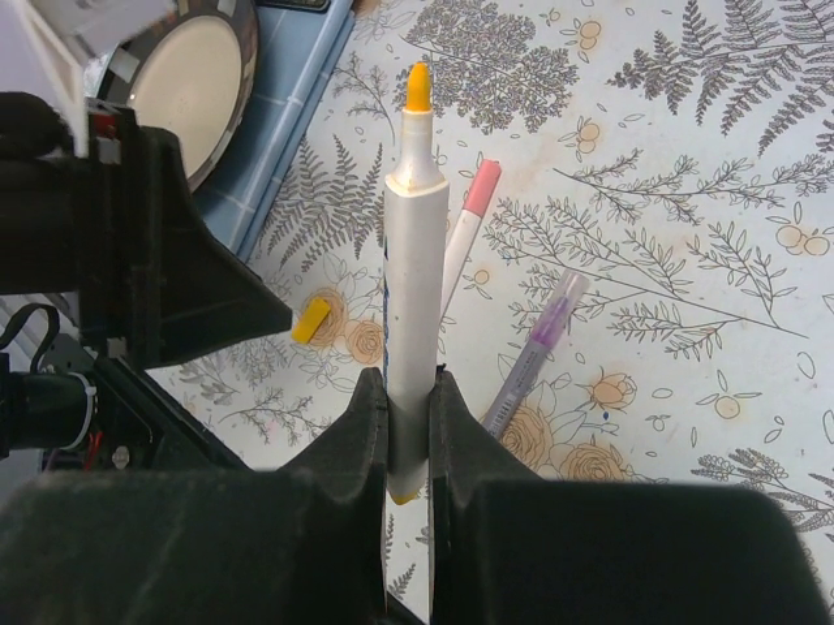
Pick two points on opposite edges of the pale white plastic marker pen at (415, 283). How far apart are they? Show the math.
Real span ~ 1.1 cm
Opposite edges: (386, 283), (442, 283)
Apparent span = 442 - 386 = 56 px
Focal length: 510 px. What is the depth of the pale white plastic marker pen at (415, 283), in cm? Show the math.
Depth = focal length * real span / apparent span = 510 * 1.1 / 56 = 10.0 cm
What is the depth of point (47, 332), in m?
0.496
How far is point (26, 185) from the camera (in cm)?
19.1
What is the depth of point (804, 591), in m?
0.030
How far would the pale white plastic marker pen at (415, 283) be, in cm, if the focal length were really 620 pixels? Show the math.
Depth = focal length * real span / apparent span = 620 * 1.1 / 56 = 12.2 cm
